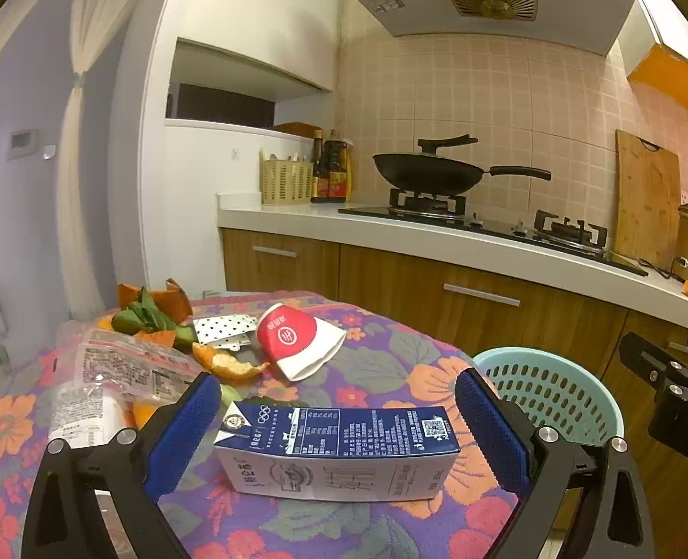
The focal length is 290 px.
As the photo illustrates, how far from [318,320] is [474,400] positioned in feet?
0.801

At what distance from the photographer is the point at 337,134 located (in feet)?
3.483

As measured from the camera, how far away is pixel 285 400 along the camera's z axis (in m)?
0.238

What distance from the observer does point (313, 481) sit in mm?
135

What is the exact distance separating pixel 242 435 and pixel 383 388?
0.501 feet

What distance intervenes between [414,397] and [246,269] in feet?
2.108

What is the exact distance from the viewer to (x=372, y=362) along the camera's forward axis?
29.7 cm

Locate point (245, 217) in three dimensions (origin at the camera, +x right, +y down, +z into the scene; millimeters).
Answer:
(-252, -161, 719)

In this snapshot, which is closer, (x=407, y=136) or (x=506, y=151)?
(x=506, y=151)

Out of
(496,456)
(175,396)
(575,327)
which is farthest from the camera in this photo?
(575,327)

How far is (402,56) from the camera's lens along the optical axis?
36.55 inches

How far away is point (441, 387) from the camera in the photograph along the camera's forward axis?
25.5 cm

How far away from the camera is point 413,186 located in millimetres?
741

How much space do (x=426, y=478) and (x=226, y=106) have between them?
4.450ft

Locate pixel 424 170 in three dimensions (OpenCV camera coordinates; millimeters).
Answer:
(200, -273, 679)

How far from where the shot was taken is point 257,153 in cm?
84.5

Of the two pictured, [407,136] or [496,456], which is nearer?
[496,456]

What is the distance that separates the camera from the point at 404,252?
0.530m

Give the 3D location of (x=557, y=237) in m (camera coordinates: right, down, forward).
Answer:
(0.524, -0.110, 0.578)

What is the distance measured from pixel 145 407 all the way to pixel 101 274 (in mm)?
897

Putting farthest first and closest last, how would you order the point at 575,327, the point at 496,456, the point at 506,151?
the point at 506,151
the point at 575,327
the point at 496,456

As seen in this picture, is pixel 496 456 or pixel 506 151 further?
pixel 506 151
